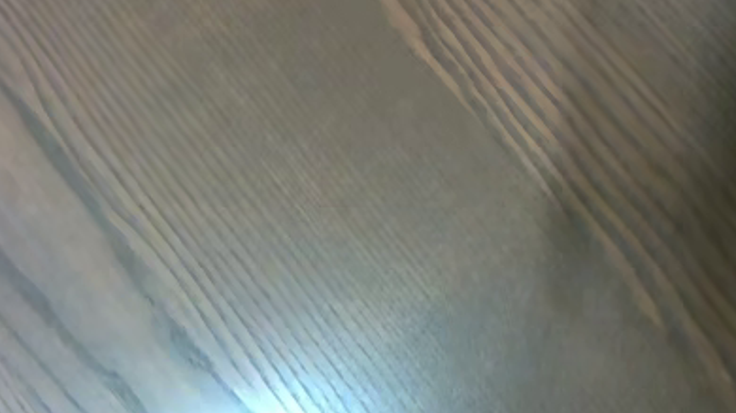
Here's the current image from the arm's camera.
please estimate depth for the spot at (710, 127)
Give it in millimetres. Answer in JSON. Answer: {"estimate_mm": 307}
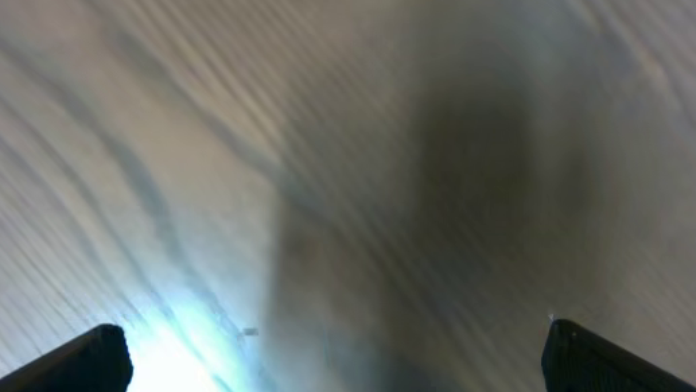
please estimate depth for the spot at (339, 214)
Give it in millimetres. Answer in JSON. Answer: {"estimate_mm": 216}
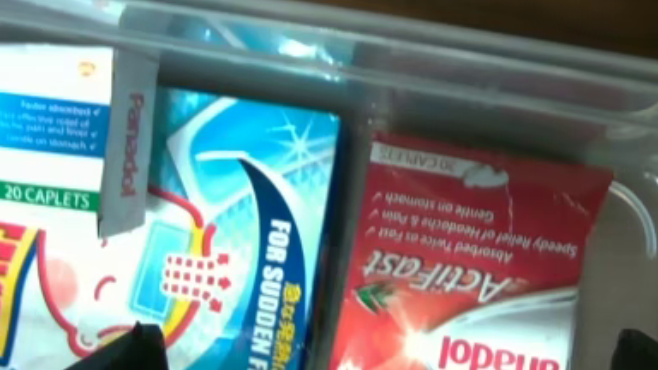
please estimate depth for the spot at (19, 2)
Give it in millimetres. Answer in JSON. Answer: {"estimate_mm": 145}
